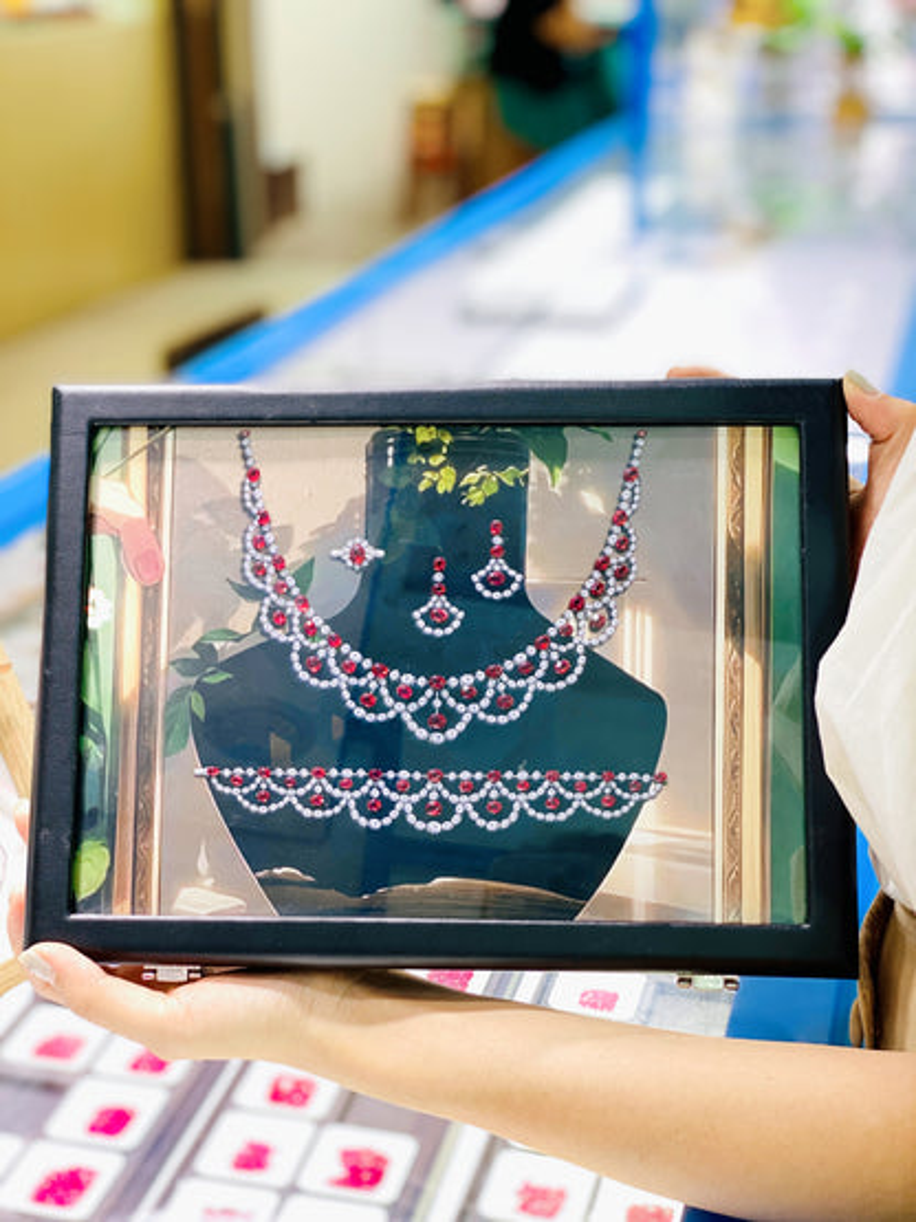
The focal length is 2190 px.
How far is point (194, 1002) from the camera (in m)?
0.87
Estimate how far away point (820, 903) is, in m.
0.85
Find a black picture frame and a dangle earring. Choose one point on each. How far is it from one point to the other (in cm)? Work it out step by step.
Black picture frame: pixel (450, 928), depth ~ 85.6 cm
Dangle earring: pixel (437, 606), depth ~ 88.2 cm
Offset across the image ~ 12.6 cm
Depth offset = 88.2 - 85.6 = 2.6 cm
Straight-line distance = sqrt(offset across the image**2 + depth offset**2) = sqrt(12.6**2 + 2.6**2) = 12.9 cm
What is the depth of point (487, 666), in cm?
88.0
